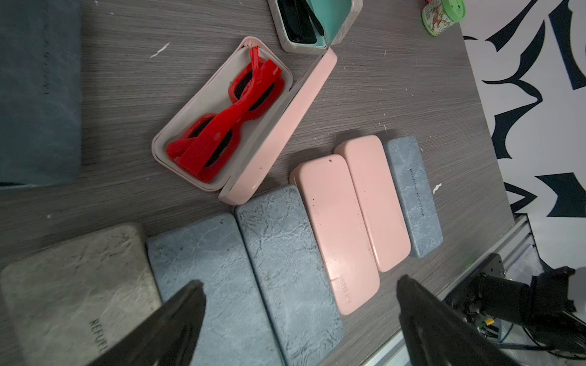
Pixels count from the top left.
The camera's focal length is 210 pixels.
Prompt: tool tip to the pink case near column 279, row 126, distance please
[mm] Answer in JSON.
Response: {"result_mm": 106}

